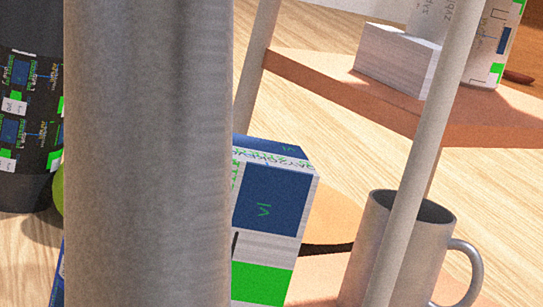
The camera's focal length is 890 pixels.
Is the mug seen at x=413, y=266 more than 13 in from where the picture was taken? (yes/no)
yes
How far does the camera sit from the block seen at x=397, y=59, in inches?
approximately 27.4 in
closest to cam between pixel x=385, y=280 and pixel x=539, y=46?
pixel x=385, y=280
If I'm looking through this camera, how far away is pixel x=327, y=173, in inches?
approximately 48.6 in
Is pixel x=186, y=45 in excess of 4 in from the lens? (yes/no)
yes
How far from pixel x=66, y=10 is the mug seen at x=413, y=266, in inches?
approximately 22.0 in
